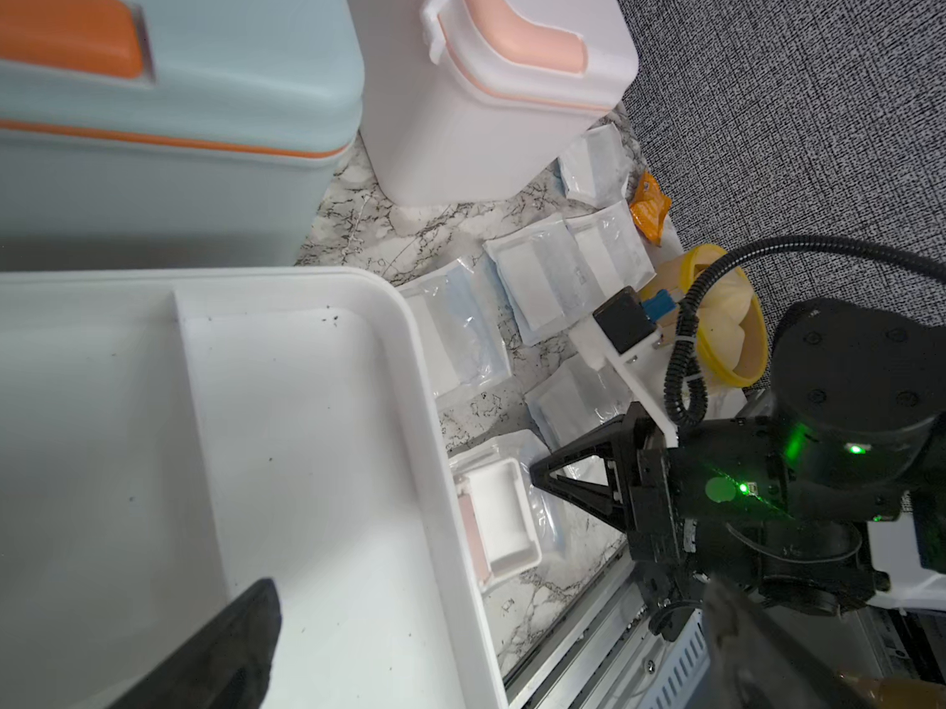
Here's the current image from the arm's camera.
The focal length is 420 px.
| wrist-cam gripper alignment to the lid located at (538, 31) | right by 3.1 centimeters, up by 13.4 centimeters |
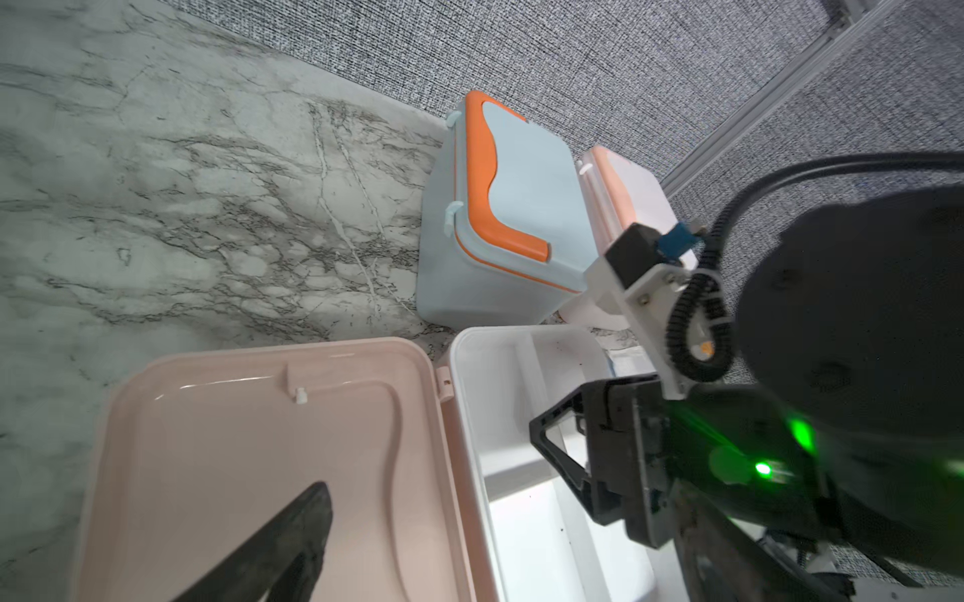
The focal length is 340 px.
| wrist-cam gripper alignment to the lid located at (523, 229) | right by 2.8 centimeters, up by 1.1 centimeters |
